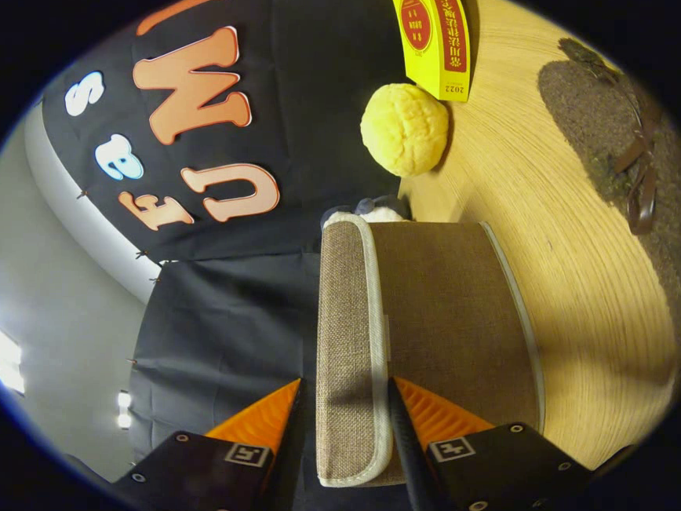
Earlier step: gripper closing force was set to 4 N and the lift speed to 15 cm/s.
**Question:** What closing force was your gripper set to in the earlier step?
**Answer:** The gripper closing force was set to 4 N.

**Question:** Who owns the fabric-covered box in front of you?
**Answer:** Can't tell from the photo.

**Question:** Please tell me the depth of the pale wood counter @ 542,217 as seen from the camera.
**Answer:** approx. 0.157 meters

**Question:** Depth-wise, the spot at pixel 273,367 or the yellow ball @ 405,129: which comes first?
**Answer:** the yellow ball @ 405,129

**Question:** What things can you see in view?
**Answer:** I can see a brown fabric box with pale trim, a bumpy yellow ball, a yellow and red box or book, a wooden surface, a dark backdrop with letters on it, and a dark brown mat or patch.

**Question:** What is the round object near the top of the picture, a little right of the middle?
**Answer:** It is a yellow ball with a bumpy, soft-looking surface.

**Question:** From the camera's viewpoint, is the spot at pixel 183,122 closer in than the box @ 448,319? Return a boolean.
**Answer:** false

